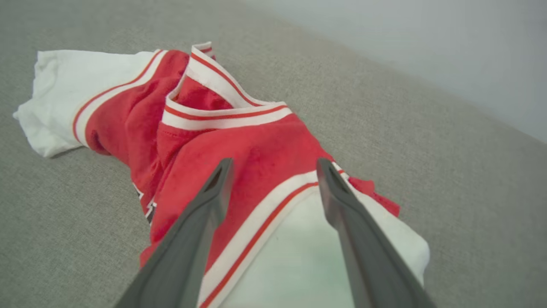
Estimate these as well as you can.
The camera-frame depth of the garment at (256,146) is 14.5 centimeters.
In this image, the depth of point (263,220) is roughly 12.8 centimeters.
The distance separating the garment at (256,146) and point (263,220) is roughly 4.9 centimeters.
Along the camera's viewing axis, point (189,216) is 7.4 centimeters out.
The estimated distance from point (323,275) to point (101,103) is 19.4 centimeters.
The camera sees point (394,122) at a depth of 23.5 centimeters.
